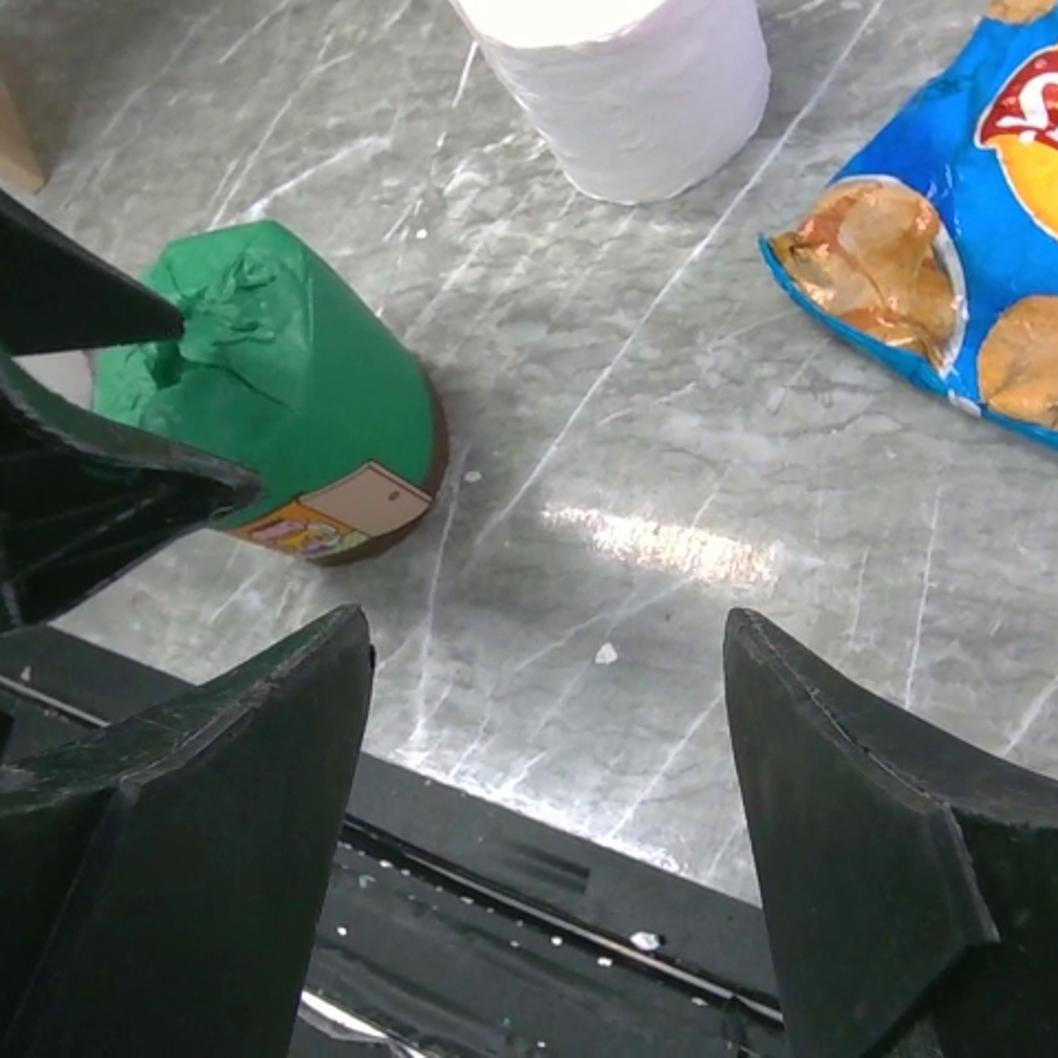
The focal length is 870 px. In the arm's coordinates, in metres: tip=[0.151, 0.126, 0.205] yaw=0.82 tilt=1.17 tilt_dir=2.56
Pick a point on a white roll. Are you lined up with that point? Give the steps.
White roll: at (642, 93)
Where the gripper would land if lowered straight down: (765, 703)
Error right in the picture ≈ -0.024 m
Error up in the picture ≈ 0.234 m
Picture right, in the arm's axes = (cos(yaw), sin(yaw)) = (cos(0.82), sin(0.82)) = (0.682, 0.731)
Picture up, in the arm's axes = (-sin(yaw), cos(yaw)) = (-0.731, 0.682)
Move = error right * picture right + error up * picture up = -0.024 * (0.682, 0.731) + 0.234 * (-0.731, 0.682) = (-0.187, 0.142) m
Target = tip + move = (0.151, 0.126) + (-0.187, 0.142) = (-0.036, 0.268) m
Length of the move = sqrt((-0.187)^2 + 0.142^2) = 0.235 m
Lined up (within 0.02 m)? 0.235 >= 0.02, so no
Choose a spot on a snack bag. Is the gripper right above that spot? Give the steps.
Snack bag: at (1039, 243)
Where the gripper would land if lowered straight down: (765, 703)
Error right in the picture ≈ 0.112 m
Error up in the picture ≈ 0.160 m
Picture right, in the arm's axes = (cos(yaw), sin(yaw)) = (cos(0.82), sin(0.82)) = (0.682, 0.731)
Picture up, in the arm's axes = (-sin(yaw), cos(yaw)) = (-0.731, 0.682)
Move = error right * picture right + error up * picture up = 0.112 * (0.682, 0.731) + 0.160 * (-0.731, 0.682) = (-0.041, 0.191) m
Target = tip + move = (0.151, 0.126) + (-0.041, 0.191) = (0.110, 0.317) m
Length of the move = sqrt((-0.041)^2 + 0.191^2) = 0.195 m
Lined up (within 0.02 m)? 0.195 >= 0.02, so no
